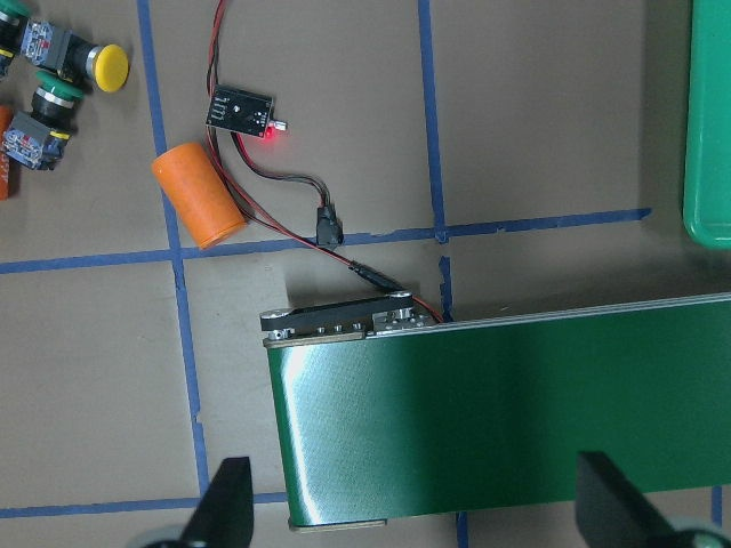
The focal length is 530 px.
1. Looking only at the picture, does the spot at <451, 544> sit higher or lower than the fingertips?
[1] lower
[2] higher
1
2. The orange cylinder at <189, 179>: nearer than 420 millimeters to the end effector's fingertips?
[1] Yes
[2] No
1
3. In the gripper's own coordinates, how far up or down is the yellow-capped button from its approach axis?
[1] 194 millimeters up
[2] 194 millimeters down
1
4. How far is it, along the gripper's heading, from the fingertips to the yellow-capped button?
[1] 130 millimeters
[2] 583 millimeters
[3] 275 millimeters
3
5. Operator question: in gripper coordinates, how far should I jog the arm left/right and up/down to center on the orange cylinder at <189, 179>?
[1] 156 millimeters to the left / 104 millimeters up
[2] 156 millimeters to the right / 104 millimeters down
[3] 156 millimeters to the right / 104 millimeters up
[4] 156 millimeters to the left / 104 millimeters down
1
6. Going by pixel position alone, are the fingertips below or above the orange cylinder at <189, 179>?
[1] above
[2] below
2
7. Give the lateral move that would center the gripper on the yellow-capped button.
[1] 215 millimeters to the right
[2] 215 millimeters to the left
2
